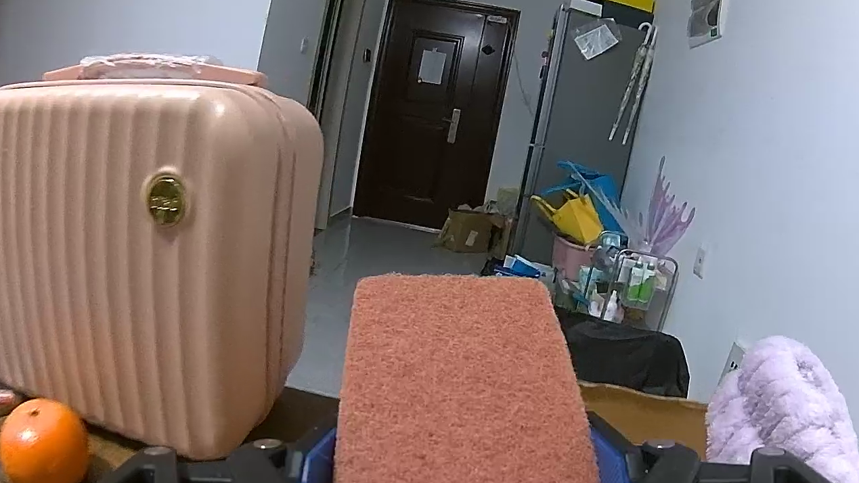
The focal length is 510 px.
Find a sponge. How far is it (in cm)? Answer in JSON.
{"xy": [463, 452], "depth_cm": 12.1}
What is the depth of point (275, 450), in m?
0.102
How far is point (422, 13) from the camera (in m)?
4.019
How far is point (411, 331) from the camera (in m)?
0.153
